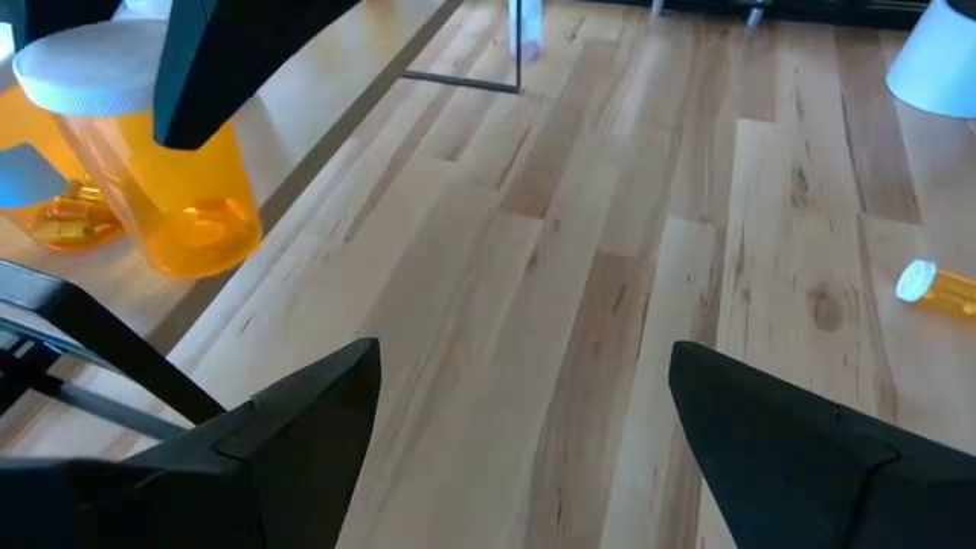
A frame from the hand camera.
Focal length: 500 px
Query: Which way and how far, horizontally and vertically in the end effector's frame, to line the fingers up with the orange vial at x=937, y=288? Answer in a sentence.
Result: The in-plane displacement from the gripper axis to the orange vial at x=937, y=288 amounts to 0.271 m to the right and 0.056 m down.
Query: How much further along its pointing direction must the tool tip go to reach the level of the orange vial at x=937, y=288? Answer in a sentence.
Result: The forward offset of the orange vial at x=937, y=288 from the gripper's fingertips along the gripper's pointing direction is 0.193 m.
